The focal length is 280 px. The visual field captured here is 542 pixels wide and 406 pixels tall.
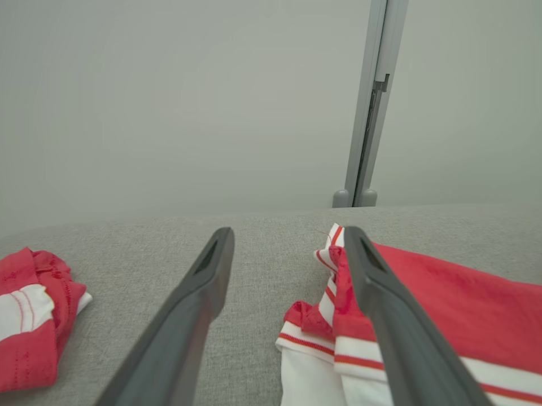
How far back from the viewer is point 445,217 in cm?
32.8

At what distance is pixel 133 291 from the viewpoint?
22.7cm

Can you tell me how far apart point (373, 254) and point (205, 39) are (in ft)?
1.844

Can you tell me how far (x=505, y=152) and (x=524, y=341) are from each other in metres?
0.757

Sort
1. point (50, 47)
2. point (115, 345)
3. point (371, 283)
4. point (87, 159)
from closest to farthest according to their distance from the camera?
point (371, 283)
point (115, 345)
point (50, 47)
point (87, 159)

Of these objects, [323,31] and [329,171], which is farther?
[329,171]

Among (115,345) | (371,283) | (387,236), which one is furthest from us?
(387,236)

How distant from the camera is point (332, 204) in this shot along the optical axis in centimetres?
71.1

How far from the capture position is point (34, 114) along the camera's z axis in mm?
569

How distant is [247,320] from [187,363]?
0.461 feet

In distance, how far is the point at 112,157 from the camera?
0.620m

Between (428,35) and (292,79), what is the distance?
11.30 inches

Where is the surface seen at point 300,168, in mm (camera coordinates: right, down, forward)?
(72, -82, 658)

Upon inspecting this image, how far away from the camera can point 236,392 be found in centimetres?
15.2

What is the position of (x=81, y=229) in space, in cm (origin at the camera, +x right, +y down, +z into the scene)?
(-22.0, 3.1, 33.5)

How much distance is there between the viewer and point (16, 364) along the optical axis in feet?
0.485

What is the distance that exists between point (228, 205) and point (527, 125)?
2.537ft

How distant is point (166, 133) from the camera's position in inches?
23.70

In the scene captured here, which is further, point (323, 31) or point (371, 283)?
point (323, 31)

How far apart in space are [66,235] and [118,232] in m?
0.060

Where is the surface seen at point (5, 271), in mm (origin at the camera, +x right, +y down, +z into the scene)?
(-189, 49, 203)

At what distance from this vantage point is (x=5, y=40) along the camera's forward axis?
1.660ft

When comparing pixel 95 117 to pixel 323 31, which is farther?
pixel 95 117
